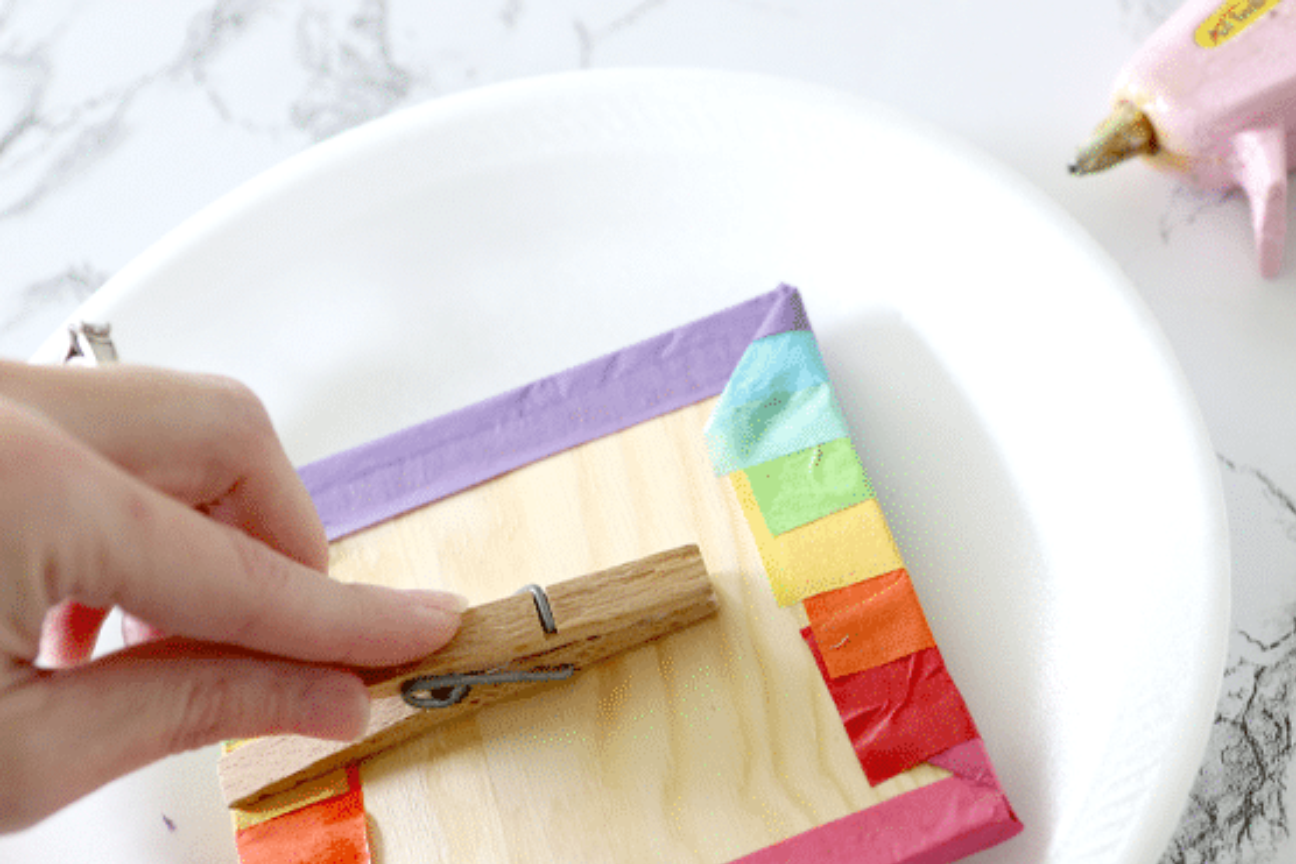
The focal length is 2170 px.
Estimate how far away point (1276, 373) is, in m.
0.376
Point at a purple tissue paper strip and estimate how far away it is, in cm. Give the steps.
Pixel: (544, 415)
Opposite edges: (320, 508), (800, 313)
Size in pixels = sqrt((800 - 320)^2 + (508 - 313)^2) = 518 px
Real size: about 8.6 cm
Depth = focal length * real size / size in pixels = 2170 * 8.6 / 518 = 36.0 cm
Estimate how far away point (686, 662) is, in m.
0.337
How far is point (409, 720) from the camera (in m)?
0.331
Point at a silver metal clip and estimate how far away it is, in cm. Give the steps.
Pixel: (483, 678)
Opposite edges: (413, 706), (553, 632)
Size in pixels = sqrt((553 - 413)^2 + (706 - 632)^2) = 158 px
Real size: about 2.4 cm
Depth = focal length * real size / size in pixels = 2170 * 2.4 / 158 = 33.0 cm
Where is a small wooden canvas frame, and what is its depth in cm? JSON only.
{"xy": [611, 748], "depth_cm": 33.2}
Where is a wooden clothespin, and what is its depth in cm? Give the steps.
Pixel: (490, 662)
Opposite edges: (224, 788), (705, 569)
Size in pixels = sqrt((705 - 224)^2 + (788 - 569)^2) = 529 px
Real size: about 8.0 cm
Depth = focal length * real size / size in pixels = 2170 * 8.0 / 529 = 32.8 cm
